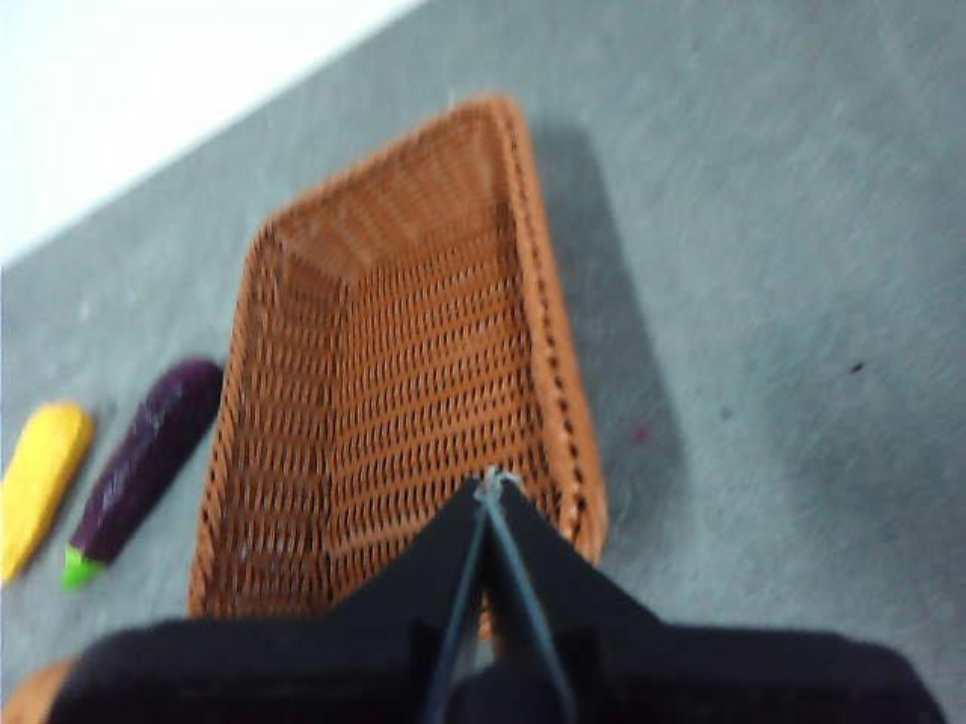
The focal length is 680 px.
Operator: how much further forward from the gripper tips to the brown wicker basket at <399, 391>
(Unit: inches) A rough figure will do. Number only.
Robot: 9
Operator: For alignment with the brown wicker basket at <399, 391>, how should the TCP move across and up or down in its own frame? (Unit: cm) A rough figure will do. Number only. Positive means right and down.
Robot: [-5, 8]
